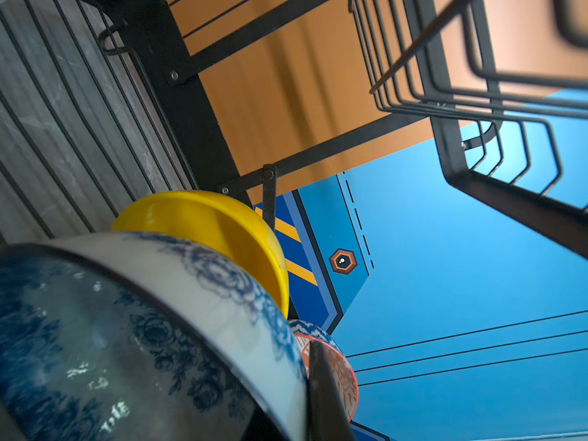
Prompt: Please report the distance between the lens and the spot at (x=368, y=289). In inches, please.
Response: Approx. 16.8 inches.

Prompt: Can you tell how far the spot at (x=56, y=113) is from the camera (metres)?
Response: Approx. 0.163 metres.

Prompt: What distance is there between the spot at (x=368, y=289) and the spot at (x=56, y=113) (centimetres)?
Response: Approx. 42.3 centimetres.

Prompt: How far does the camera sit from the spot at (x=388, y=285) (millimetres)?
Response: Approx. 417 millimetres.

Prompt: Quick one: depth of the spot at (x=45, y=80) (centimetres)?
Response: Approx. 16.3 centimetres.

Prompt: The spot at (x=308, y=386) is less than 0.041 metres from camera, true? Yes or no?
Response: No.

